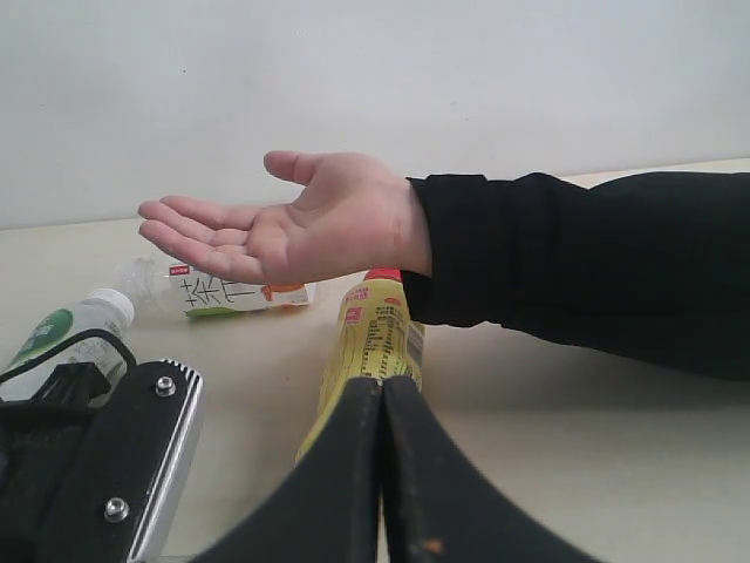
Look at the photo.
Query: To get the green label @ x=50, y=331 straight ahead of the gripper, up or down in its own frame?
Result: Down
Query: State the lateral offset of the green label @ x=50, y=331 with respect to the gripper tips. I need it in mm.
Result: Left by 222 mm
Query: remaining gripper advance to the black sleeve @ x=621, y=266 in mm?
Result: 159 mm
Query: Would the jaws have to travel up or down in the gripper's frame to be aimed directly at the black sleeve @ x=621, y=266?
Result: Down
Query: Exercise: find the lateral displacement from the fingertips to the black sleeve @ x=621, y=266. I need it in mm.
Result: Right by 120 mm
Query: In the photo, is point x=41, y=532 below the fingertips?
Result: Yes
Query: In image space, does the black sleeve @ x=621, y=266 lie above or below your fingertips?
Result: Above
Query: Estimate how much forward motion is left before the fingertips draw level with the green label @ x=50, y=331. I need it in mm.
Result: 264 mm
